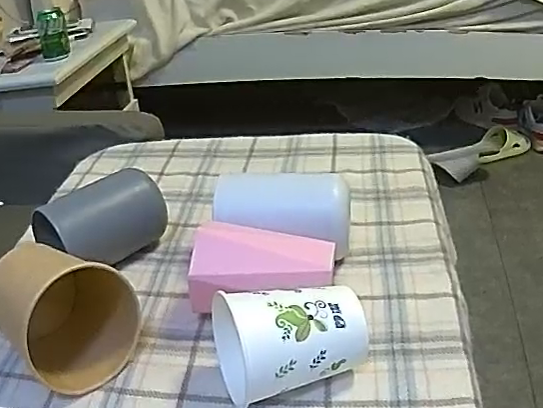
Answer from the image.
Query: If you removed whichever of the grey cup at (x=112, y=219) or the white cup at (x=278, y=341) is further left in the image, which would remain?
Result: the white cup
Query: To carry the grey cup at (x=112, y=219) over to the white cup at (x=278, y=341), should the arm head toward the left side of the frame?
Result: no
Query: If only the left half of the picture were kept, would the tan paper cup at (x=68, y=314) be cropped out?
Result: no
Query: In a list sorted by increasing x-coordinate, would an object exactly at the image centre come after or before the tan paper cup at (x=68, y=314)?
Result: after
